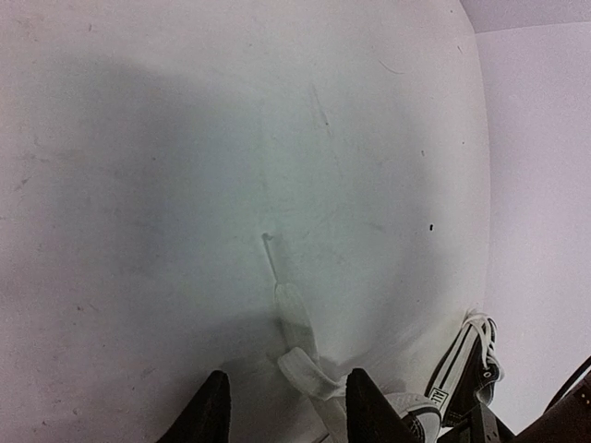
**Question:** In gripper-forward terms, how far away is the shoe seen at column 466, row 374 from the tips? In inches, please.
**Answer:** Something like 4.2 inches.

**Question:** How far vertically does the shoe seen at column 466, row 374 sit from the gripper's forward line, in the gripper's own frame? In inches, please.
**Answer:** 6.7 inches down in the tool frame.

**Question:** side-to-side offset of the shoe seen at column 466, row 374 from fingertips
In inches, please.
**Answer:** 7.1 inches to the right, more or less.

